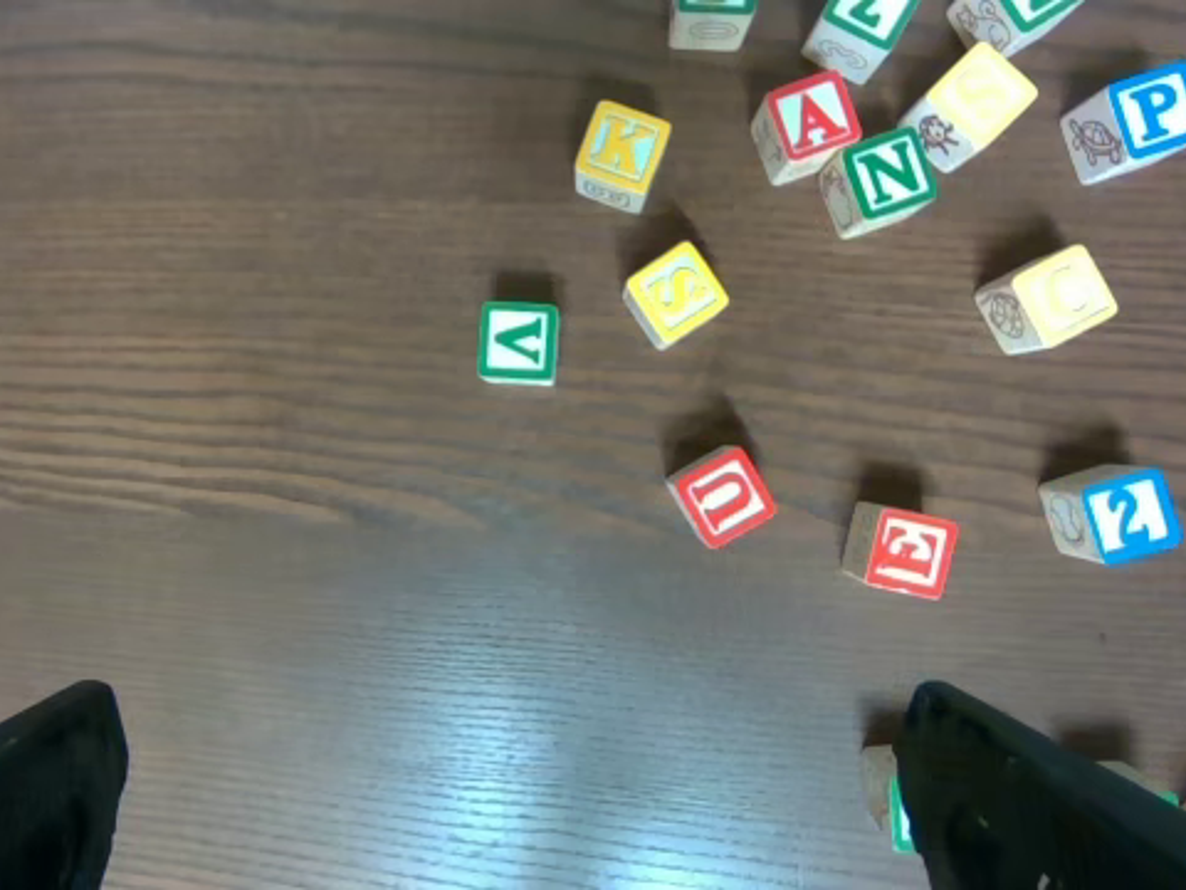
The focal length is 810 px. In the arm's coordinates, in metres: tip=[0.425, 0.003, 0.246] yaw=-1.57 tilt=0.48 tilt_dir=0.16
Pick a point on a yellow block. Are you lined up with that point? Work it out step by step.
Yellow block: at (982, 95)
Going straight down, the gripper lands at: (547, 537)
Offset right in the picture ≈ 0.163 m
Offset up in the picture ≈ 0.172 m
Picture right, in the arm's axes = (cos(yaw), sin(yaw)) = (cos(-1.57), sin(-1.57)) = (0.001, -1.000)
Picture up, in the arm's axes = (-sin(yaw), cos(yaw)) = (1.000, 0.001)
Move = offset right · picture right + offset up · picture up = 0.163 · (0.001, -1.000) + 0.172 · (1.000, 0.001) = (0.172, -0.163) m
New position = tip + move = (0.425, 0.003) + (0.172, -0.163) = (0.597, -0.160) m
Length of the move = √(0.172² + (-0.163)²) = 0.237 m
Lined up (within 0.02 m)? 0.237 ≥ 0.02, so no
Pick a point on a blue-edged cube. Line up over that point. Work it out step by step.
Blue-edged cube: at (1108, 505)
Going straight down, the gripper lands at: (547, 537)
Offset right in the picture ≈ 0.211 m
Offset up in the picture ≈ 0.018 m
Picture right, in the arm's axes = (cos(yaw), sin(yaw)) = (cos(-1.57), sin(-1.57)) = (0.001, -1.000)
Picture up, in the arm's axes = (-sin(yaw), cos(yaw)) = (1.000, 0.001)
Move = offset right · picture right + offset up · picture up = 0.211 · (0.001, -1.000) + 0.018 · (1.000, 0.001) = (0.018, -0.211) m
New position = tip + move = (0.425, 0.003) + (0.018, -0.211) = (0.443, -0.208) m
Length of the move = √(0.018² + (-0.211)²) = 0.212 m
Lined up to begin with (within 0.02 m)? 0.212 ≥ 0.02, so no
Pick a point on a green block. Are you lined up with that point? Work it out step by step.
Green block: at (522, 325)
Going straight down, the gripper lands at: (547, 537)
Offset right in the picture ≈ -0.010 m
Offset up in the picture ≈ 0.086 m
Picture right, in the arm's axes = (cos(yaw), sin(yaw)) = (cos(-1.57), sin(-1.57)) = (0.001, -1.000)
Picture up, in the arm's axes = (-sin(yaw), cos(yaw)) = (1.000, 0.001)
Move = offset right · picture right + offset up · picture up = -0.010 · (0.001, -1.000) + 0.086 · (1.000, 0.001) = (0.086, 0.010) m
New position = tip + move = (0.425, 0.003) + (0.086, 0.010) = (0.511, 0.013) m
Length of the move = √(0.086² + 0.010²) = 0.087 m
Lined up (within 0.02 m)? 0.087 ≥ 0.02, so no
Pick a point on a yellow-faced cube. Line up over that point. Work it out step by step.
Yellow-faced cube: at (675, 295)
Going straight down, the gripper lands at: (547, 537)
Offset right in the picture ≈ 0.049 m
Offset up in the picture ≈ 0.097 m
Picture right, in the arm's axes = (cos(yaw), sin(yaw)) = (cos(-1.57), sin(-1.57)) = (0.001, -1.000)
Picture up, in the arm's axes = (-sin(yaw), cos(yaw)) = (1.000, 0.001)
Move = offset right · picture right + offset up · picture up = 0.049 · (0.001, -1.000) + 0.097 · (1.000, 0.001) = (0.097, -0.049) m
New position = tip + move = (0.425, 0.003) + (0.097, -0.049) = (0.522, -0.046) m
Length of the move = √(0.097² + (-0.049)²) = 0.109 m
Lined up to begin with (within 0.02 m)? 0.109 ≥ 0.02, so no
